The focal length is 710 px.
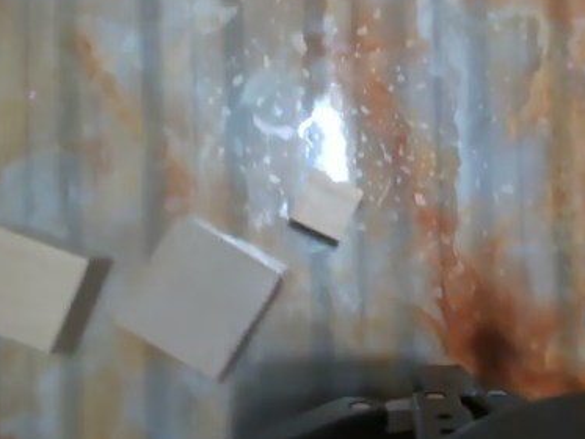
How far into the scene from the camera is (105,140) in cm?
39.5

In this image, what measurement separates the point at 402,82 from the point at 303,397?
184 mm

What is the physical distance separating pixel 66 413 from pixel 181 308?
11.2 cm

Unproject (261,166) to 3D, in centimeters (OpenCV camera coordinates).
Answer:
(-1.7, -2.9, 39.4)

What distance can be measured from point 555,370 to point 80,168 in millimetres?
285

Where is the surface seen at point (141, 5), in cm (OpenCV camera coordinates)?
(-8.3, -11.8, 39.7)

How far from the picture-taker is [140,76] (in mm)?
396

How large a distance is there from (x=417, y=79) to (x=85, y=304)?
0.217 m

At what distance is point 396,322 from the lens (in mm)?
391

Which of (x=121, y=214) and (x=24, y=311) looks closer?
(x=24, y=311)

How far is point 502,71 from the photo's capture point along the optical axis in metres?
0.395

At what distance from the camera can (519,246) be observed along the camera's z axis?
1.286 ft

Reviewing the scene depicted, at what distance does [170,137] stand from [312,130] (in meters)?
0.079

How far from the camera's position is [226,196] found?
394 mm

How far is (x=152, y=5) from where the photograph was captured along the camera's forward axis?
39.7 cm

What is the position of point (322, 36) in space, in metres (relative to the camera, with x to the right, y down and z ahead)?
(0.017, -0.102, 0.396)

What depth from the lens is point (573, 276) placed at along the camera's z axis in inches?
15.41

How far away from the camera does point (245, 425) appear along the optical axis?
1.276 ft

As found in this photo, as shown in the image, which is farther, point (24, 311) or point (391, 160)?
point (391, 160)

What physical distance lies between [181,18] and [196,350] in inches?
7.31
